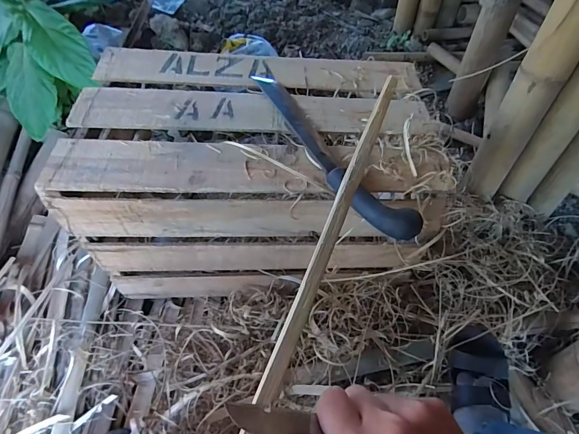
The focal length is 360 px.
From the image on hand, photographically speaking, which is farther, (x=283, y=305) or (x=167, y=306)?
(x=167, y=306)

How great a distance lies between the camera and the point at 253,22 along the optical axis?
1443 mm

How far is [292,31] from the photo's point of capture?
143.7 centimetres

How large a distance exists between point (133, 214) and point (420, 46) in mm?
1277

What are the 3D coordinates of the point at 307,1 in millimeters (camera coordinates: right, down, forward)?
(78, -934, 1569)

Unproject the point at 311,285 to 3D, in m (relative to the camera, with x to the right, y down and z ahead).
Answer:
(0.016, 0.048, 0.256)

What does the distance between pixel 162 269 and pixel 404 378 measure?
0.483 metres

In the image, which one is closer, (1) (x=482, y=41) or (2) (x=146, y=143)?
(2) (x=146, y=143)

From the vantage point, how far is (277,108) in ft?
1.989

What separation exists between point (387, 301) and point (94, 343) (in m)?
0.577

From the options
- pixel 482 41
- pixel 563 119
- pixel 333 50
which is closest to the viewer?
pixel 563 119

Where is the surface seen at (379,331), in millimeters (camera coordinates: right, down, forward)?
(164, 209, 654)

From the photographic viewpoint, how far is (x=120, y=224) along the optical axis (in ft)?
1.859

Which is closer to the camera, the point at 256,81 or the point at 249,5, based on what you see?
the point at 256,81

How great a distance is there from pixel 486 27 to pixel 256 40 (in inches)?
27.18

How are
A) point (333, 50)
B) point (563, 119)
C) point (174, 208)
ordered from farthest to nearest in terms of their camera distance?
point (333, 50) > point (563, 119) > point (174, 208)

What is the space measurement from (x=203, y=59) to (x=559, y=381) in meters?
0.865

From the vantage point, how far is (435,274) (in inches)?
28.52

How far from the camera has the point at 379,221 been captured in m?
0.458

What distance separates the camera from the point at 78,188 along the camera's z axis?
510 mm

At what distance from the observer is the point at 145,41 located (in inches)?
53.40

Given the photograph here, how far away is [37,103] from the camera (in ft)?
2.910

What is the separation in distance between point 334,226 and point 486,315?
1.815ft
